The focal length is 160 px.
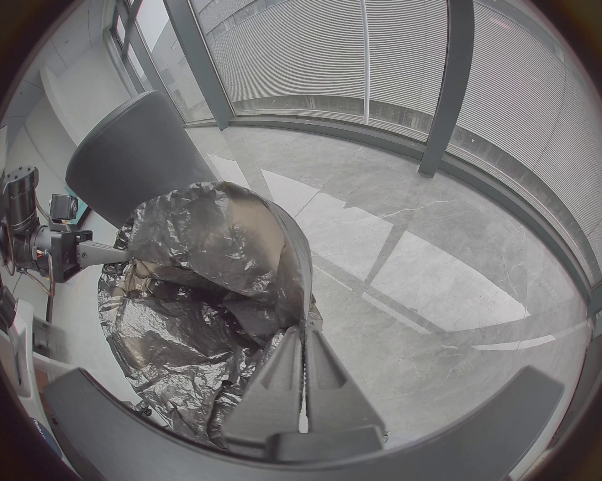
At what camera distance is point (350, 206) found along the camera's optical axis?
482 mm

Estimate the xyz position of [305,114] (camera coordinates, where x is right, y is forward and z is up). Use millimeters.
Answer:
(26, 796, 737)

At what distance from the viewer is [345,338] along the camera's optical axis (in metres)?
0.309

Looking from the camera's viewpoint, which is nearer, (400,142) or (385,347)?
(385,347)

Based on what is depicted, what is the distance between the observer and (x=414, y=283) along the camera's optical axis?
0.335m

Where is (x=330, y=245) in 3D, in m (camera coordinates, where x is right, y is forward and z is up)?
(0.078, 0.429, -0.011)

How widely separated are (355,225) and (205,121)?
79.84 inches

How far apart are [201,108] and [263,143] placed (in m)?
1.393

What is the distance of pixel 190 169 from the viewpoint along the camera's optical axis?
331 millimetres

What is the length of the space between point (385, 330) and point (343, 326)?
95 millimetres

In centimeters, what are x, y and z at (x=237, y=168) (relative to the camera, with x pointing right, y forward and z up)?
(-31.0, 72.2, 35.3)

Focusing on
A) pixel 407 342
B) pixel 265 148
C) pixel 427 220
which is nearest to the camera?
pixel 407 342

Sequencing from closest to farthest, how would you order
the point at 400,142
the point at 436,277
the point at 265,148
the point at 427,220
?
the point at 436,277
the point at 427,220
the point at 400,142
the point at 265,148

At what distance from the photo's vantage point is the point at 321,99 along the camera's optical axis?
66.8 centimetres

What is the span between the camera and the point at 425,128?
1.582 ft

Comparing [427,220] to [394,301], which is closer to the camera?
[394,301]

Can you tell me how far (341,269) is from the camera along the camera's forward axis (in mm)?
390

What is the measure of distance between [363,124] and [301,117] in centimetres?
38.3

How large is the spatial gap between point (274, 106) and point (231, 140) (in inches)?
14.49

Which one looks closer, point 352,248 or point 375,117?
point 352,248

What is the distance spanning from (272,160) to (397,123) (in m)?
0.593

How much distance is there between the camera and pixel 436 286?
318 mm

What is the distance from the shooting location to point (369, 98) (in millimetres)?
532
